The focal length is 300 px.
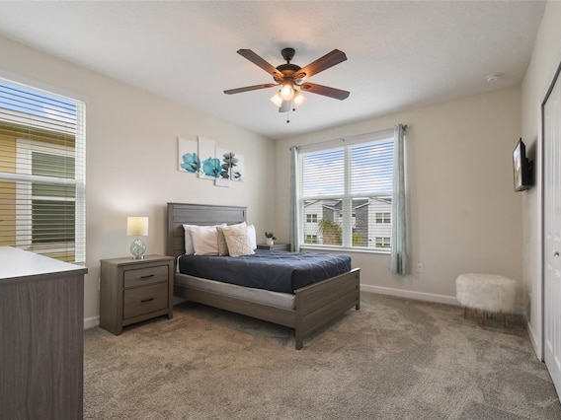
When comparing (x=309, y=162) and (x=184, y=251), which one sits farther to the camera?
(x=309, y=162)

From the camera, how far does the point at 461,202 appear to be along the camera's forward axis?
13.1ft

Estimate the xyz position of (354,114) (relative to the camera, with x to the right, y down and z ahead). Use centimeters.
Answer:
(112, -146, 455)

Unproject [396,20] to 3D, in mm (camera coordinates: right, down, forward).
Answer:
(941, -1546, 2418)

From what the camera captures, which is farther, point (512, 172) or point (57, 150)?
point (512, 172)

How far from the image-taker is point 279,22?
7.91ft

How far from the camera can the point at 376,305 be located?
3.97 metres

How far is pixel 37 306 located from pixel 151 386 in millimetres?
1317

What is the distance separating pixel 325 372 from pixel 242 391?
0.65 metres

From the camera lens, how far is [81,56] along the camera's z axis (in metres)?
2.94

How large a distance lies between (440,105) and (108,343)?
4.92 metres

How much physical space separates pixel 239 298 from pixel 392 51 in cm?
290

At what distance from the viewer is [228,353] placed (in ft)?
8.30

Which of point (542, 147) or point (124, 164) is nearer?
point (542, 147)

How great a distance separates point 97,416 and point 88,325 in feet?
5.56

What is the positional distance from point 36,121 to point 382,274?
4731 millimetres

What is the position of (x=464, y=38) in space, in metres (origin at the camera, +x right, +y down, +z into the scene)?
(1.64, -1.53, 2.67)

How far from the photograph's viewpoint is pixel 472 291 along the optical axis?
10.5ft

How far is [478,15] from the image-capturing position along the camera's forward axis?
2.37 m

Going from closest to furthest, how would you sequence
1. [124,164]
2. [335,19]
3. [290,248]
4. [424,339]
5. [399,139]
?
[335,19] → [424,339] → [124,164] → [399,139] → [290,248]

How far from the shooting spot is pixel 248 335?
2.91 meters

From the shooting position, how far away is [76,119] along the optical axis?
123 inches

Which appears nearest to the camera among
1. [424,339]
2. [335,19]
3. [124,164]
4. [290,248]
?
[335,19]
